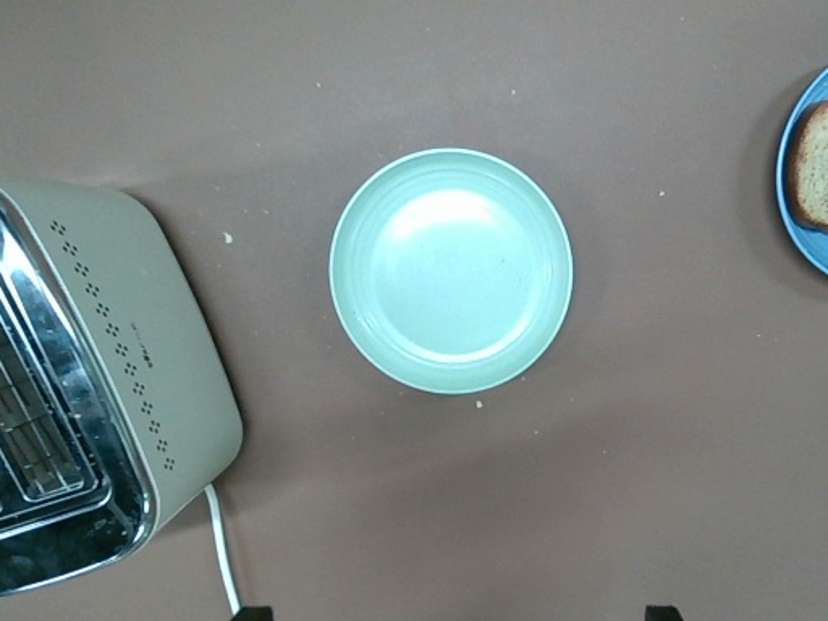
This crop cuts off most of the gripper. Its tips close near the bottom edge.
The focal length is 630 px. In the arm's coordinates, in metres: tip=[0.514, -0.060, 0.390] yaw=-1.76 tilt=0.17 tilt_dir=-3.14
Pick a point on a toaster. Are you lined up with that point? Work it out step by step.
Toaster: pixel (110, 419)
Going straight down, the gripper lands at: (474, 340)
Gap right in the image ≈ -0.216 m
Gap up in the image ≈ -0.010 m
Image right, in the arm's axes = (cos(yaw), sin(yaw)) = (cos(-1.76), sin(-1.76)) = (-0.188, -0.982)
Image up, in the arm's axes = (-sin(yaw), cos(yaw)) = (0.982, -0.188)
Move = gap right * image right + gap up * image up = -0.216 * (-0.188, -0.982) + (-0.010) * (0.982, -0.188) = (0.031, 0.214) m
Target = tip + move = (0.514, -0.060) + (0.031, 0.214) = (0.545, 0.154) m
Distance to move = sqrt(0.031^2 + 0.214^2) = 0.216 m
Lined up (within 0.02 m)? 0.216 >= 0.02, so no
